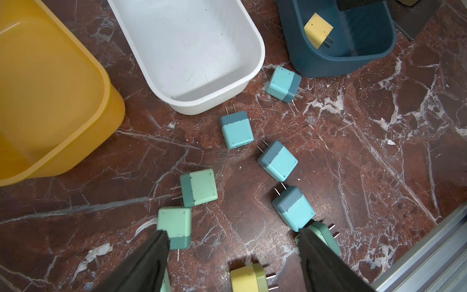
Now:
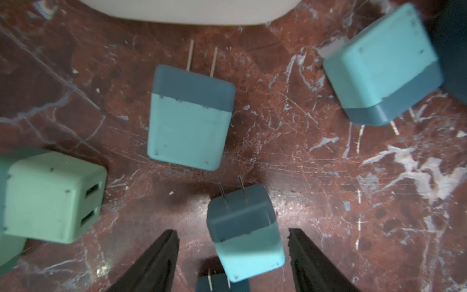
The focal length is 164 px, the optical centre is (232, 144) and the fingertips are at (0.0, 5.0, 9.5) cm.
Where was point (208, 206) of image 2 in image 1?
[257, 163]
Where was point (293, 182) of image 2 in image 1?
[283, 136]
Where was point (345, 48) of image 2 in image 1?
[269, 84]
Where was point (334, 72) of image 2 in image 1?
[271, 92]
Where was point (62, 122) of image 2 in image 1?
[188, 161]
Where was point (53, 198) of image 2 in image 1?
[206, 178]
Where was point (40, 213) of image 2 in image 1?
[204, 187]
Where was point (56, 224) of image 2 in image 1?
[211, 189]
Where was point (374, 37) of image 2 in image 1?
[275, 77]
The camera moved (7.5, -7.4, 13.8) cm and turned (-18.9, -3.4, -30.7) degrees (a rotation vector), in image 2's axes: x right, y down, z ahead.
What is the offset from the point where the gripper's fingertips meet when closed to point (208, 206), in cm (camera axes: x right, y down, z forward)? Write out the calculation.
In image 1: (257, 163)
Lens distortion: small
Corrected for the turn = (257, 163) rotated by (18.9, 3.4, 30.7) degrees = (268, 124)
Parallax in y = 124 - 206 = -82 px
Pixels from centre = 124 - 144 = -20 px
Depth = (focal length * move down - pixels from centre * move ahead) / parallax = (164 * (-7.4) - (-20) * 13.8) / (-82) = (-1213.6 - (-276)) / (-82) = -937.6 / (-82) = 11.4 cm
Right of the camera ≈ -1.7 cm
Down from the camera ≈ 4.0 cm
From the fingertips = (right, down, depth) - fingertips = (-1.7, 4.0, 11.4) - (0.0, 5.0, 9.5) = (-1.7, -1.0, 1.9) cm
Would closing now pinch that exact spot? no
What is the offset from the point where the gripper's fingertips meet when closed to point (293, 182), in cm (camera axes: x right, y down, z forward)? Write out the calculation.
In image 1: (283, 136)
Lens distortion: small
Corrected for the turn = (283, 136) rotated by (18.9, 3.4, 30.7) degrees = (307, 114)
Parallax in y = 114 - 182 = -68 px
Pixels from centre = 114 - 144 = -30 px
Depth = (focal length * move down - pixels from centre * move ahead) / parallax = (164 * (-7.4) - (-30) * 13.8) / (-68) = (-1213.6 - (-414)) / (-68) = -799.6 / (-68) = 11.8 cm
Right of the camera ≈ 4.4 cm
Down from the camera ≈ 2.5 cm
From the fingertips = (right, down, depth) - fingertips = (4.4, 2.5, 11.8) - (0.0, 5.0, 9.5) = (4.4, -2.5, 2.3) cm
Would closing now pinch that exact spot? no
